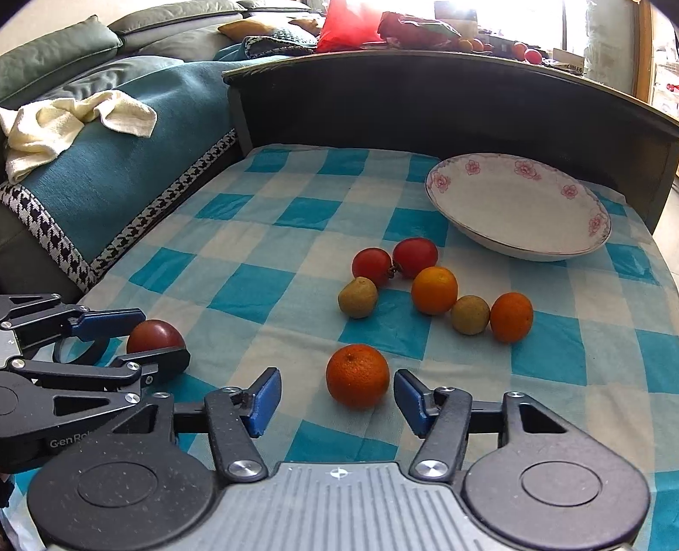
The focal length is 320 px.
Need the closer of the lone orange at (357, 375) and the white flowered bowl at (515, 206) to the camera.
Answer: lone orange
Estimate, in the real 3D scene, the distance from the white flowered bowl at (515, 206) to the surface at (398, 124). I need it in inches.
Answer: 7.1
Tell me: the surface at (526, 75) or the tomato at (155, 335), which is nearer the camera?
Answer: tomato at (155, 335)
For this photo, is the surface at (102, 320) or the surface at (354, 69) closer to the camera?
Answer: surface at (102, 320)
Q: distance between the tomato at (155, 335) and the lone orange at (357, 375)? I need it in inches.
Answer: 5.0
